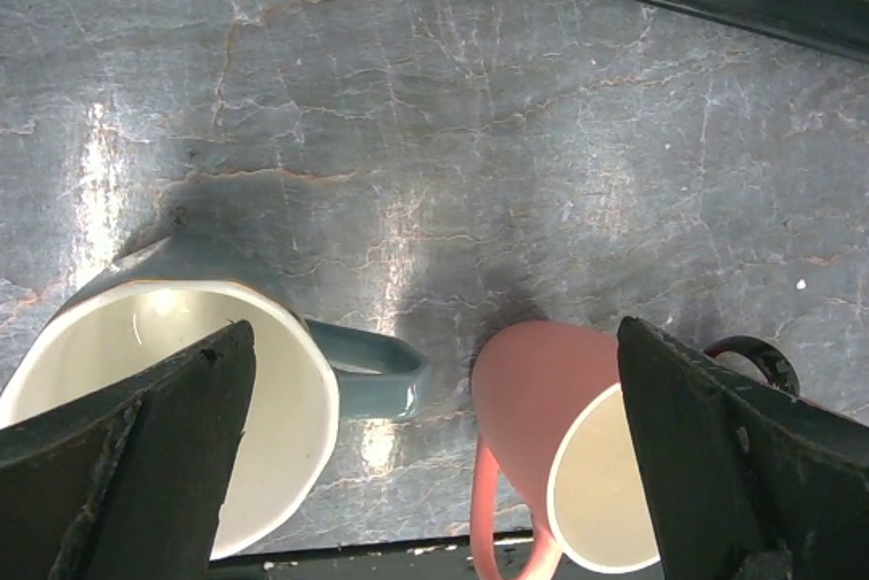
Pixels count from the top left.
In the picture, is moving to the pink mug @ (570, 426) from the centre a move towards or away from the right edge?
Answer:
towards
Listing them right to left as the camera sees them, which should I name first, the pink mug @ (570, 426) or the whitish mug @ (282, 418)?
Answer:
the pink mug
